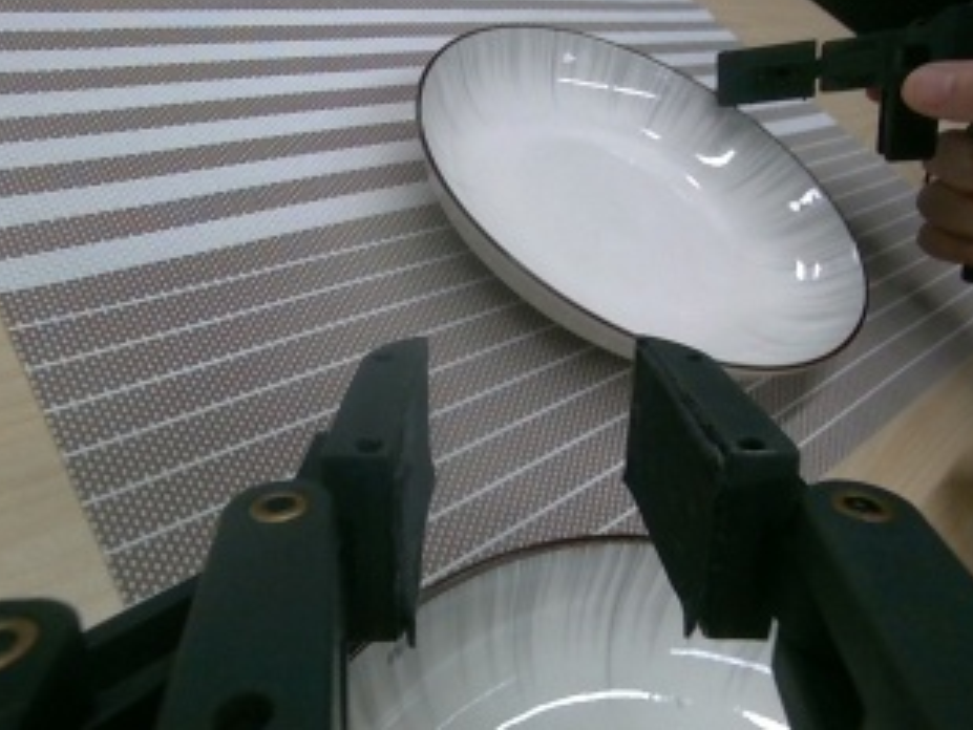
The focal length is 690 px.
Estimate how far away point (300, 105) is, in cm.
25.7
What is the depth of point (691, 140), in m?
0.312
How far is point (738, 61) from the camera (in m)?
0.288
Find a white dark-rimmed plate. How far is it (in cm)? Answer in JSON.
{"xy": [634, 177], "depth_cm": 29.5}
